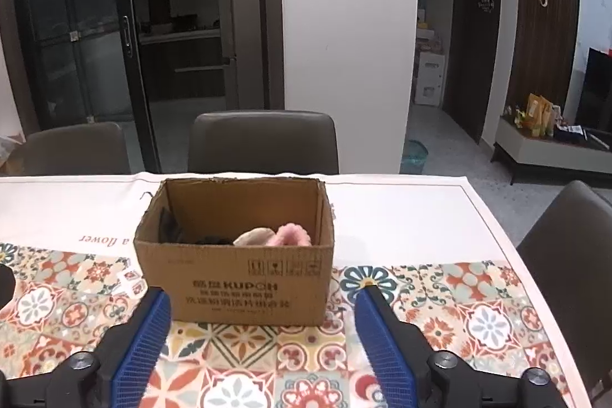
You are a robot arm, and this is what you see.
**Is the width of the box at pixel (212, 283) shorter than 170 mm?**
No.

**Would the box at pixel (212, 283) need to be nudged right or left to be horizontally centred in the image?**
Right.

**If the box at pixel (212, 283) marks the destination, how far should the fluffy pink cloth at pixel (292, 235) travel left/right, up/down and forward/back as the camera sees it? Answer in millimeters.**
Left 101 mm, then down 52 mm, then back 62 mm.

